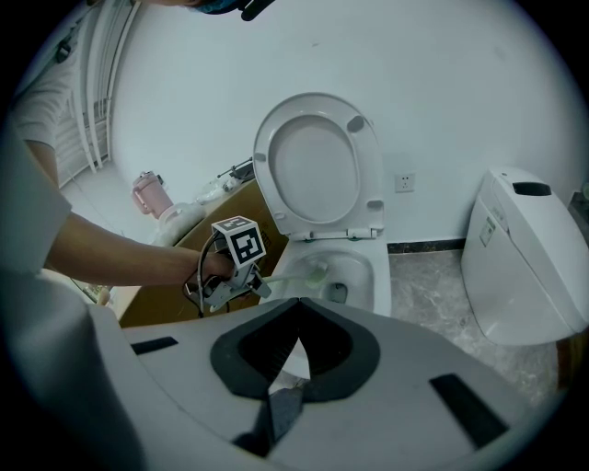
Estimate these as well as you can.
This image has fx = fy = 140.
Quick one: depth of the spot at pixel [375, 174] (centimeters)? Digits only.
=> 29.2
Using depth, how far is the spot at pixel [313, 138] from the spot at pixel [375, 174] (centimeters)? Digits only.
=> 17.8
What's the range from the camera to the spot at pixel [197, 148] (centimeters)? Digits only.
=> 68.1
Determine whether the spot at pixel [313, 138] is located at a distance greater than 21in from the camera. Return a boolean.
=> false
